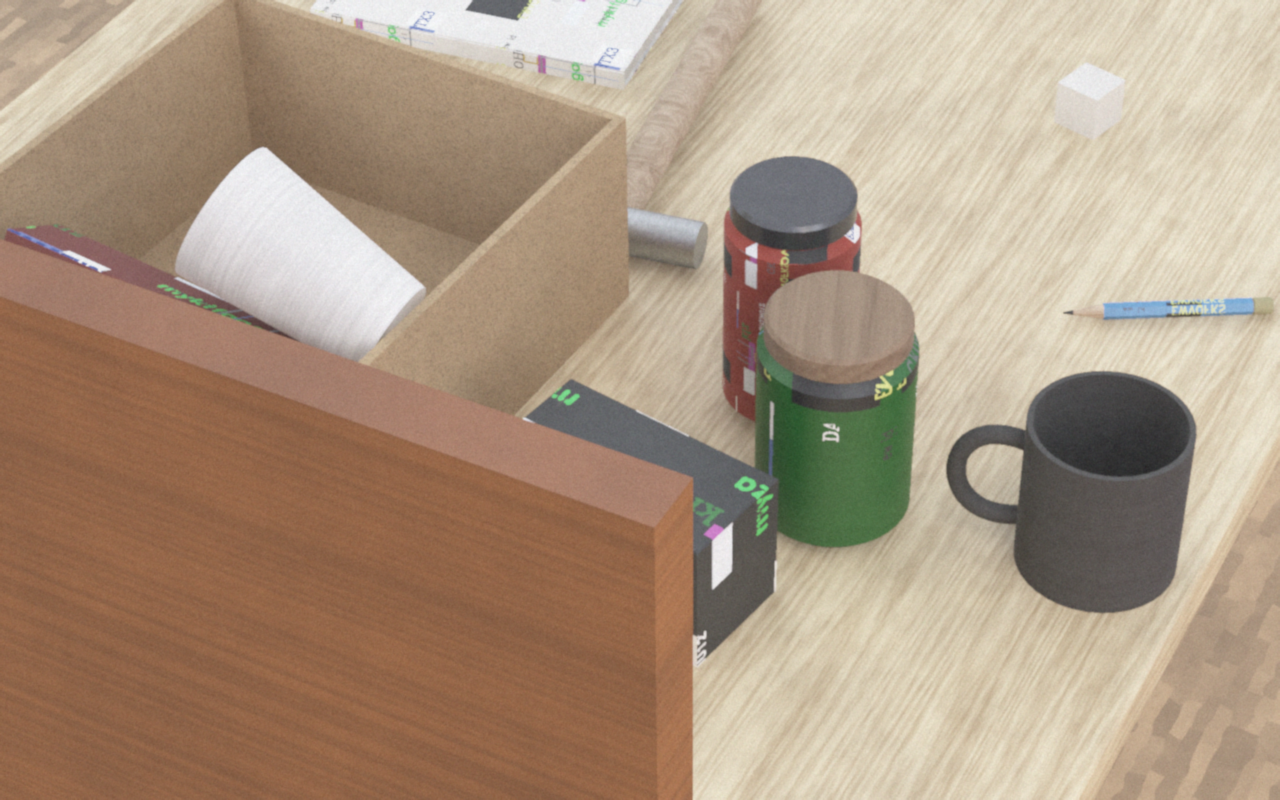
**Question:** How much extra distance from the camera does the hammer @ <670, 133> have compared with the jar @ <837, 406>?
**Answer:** 0.31 m

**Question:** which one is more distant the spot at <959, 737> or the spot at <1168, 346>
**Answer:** The spot at <1168, 346>

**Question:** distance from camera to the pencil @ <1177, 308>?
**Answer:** 1.56 m

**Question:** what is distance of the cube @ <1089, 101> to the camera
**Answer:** 1.68 m

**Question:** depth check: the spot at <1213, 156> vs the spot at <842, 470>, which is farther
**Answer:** The spot at <1213, 156>

